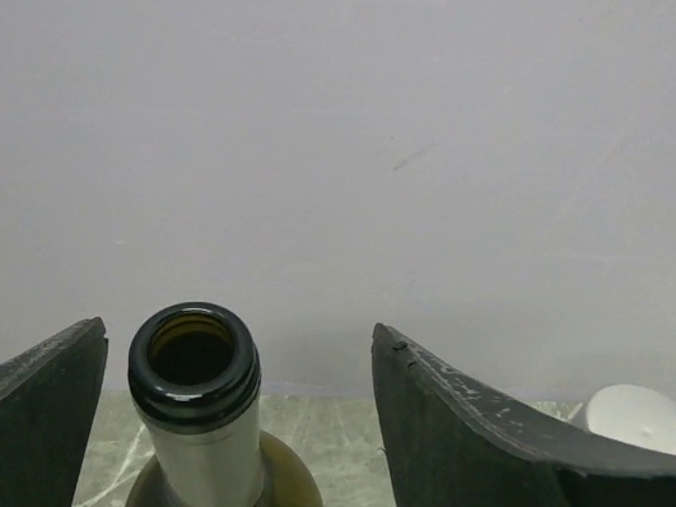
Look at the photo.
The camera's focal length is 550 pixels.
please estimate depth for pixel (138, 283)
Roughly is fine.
Approx. 348 millimetres

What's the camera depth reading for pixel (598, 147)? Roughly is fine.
Approx. 301 millimetres

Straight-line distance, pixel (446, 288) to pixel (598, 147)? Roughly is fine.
Approx. 119 millimetres

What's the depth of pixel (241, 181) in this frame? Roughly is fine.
Approx. 300 millimetres

